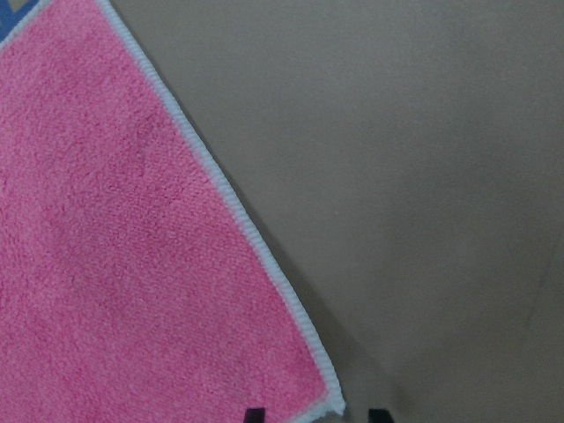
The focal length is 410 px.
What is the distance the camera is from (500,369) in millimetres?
145

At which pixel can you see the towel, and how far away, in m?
(133, 265), 0.183 m

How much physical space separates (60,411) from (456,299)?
7.41 inches

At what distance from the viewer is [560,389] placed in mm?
140

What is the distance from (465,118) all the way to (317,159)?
0.057 m

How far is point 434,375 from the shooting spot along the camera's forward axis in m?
0.151

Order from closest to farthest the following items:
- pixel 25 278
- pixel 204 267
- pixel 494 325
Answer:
pixel 494 325, pixel 204 267, pixel 25 278

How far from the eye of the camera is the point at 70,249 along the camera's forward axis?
0.194 metres

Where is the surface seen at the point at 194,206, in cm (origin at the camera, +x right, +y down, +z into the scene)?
(-3.8, -0.1, 17.7)

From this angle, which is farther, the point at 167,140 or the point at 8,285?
the point at 8,285

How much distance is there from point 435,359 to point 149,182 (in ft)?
0.459

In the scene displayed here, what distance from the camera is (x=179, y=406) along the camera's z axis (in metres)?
0.174

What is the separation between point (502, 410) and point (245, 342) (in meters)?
0.098

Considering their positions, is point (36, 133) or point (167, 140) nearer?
point (167, 140)

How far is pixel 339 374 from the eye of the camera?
0.162 metres

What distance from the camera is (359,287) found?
16.0 cm

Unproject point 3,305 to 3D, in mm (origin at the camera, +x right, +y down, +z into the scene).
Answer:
(-143, 49, 208)

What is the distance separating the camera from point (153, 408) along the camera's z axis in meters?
0.178
